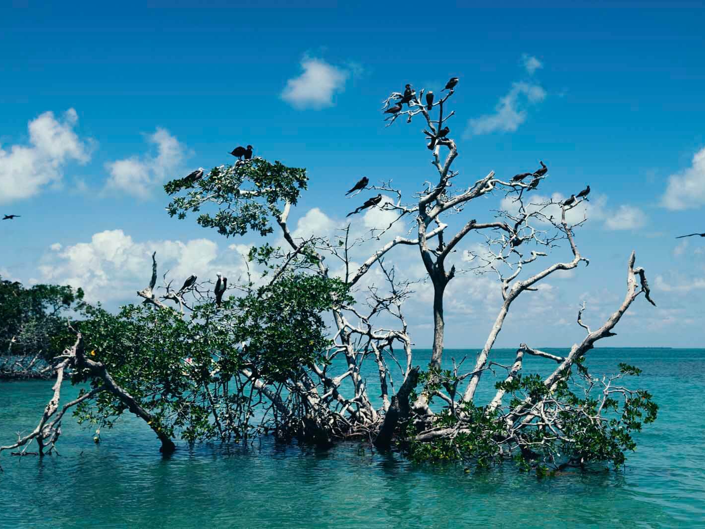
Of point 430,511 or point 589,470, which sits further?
point 589,470

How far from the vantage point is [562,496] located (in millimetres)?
12948

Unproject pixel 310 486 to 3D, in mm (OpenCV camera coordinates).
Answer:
(-921, 4917, 13993)

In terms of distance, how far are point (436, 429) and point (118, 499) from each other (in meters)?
7.71

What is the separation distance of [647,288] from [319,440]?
973 centimetres

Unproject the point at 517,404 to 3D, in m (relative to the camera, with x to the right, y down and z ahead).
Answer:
(3.90, 3.29, 14.89)

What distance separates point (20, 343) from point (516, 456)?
4922cm

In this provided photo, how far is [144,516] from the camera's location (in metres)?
11.8

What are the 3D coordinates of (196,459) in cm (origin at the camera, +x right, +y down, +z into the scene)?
(-421, 526, 1705)

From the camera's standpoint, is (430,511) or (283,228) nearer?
(430,511)

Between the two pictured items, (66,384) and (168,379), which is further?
(66,384)

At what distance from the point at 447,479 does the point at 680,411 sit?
2223 cm

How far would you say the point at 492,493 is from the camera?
43.6 feet

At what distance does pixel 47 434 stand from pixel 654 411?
48.4ft

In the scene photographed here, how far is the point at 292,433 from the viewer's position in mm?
19049

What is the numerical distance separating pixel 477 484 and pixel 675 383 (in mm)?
49487

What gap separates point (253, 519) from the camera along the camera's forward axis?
38.1 ft

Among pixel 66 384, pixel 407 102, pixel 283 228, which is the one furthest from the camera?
pixel 66 384

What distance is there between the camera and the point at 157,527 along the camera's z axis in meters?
11.1

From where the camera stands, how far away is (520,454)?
566 inches

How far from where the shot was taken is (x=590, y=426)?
46.8 ft

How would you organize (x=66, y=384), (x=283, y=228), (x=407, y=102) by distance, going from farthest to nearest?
(x=66, y=384), (x=283, y=228), (x=407, y=102)

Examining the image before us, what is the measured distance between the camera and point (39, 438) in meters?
15.4
